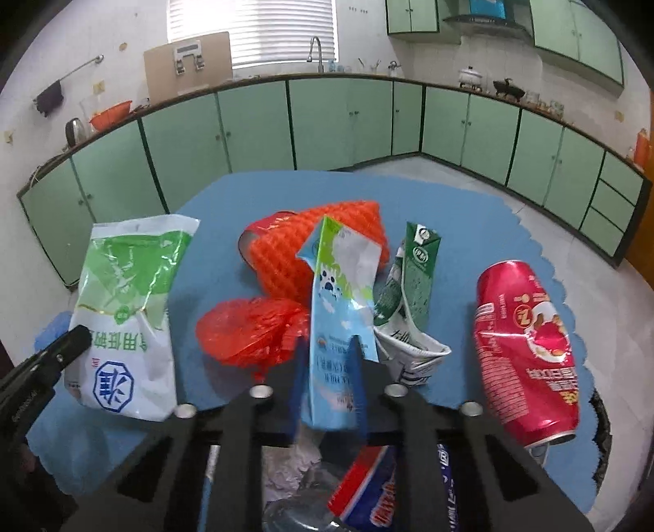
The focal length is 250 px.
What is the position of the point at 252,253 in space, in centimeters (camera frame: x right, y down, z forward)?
(-5.3, -1.8, 17.2)

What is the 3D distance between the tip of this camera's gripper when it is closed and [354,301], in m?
0.028

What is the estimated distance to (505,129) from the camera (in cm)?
132.6

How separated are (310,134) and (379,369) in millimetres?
1709

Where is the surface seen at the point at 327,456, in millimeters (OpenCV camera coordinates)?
(0, 103, 119)

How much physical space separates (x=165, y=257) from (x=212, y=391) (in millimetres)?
103

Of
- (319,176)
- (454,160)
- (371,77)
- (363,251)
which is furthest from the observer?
(454,160)

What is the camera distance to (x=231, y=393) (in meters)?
0.152

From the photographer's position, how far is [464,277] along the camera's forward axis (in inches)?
8.63

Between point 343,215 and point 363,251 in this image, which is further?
point 343,215

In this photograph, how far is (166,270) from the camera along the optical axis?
15.4 centimetres

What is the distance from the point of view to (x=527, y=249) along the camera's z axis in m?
0.240

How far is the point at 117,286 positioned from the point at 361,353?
7.17 inches

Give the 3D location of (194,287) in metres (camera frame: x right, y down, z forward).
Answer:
(-0.137, 0.008, 0.233)

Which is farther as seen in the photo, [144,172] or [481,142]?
[481,142]

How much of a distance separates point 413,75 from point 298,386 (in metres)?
3.334

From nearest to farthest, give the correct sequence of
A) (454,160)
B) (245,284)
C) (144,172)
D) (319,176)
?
(245,284) → (319,176) → (144,172) → (454,160)

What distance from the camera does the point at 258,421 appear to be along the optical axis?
0.213 feet

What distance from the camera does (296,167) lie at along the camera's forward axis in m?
1.586

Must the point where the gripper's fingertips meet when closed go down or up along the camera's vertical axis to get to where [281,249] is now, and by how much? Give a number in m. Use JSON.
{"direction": "up", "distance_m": 0.057}

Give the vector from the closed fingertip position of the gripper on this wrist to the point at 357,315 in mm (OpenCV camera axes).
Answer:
(15, -17, 2)

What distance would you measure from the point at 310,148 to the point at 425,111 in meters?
1.289

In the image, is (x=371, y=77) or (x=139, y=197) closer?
(x=139, y=197)

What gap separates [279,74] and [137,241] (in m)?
2.018

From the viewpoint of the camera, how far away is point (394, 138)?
1.894 metres

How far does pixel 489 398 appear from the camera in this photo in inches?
4.58

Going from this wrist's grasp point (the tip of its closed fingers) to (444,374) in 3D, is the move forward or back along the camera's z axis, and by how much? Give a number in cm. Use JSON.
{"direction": "forward", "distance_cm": 2.4}
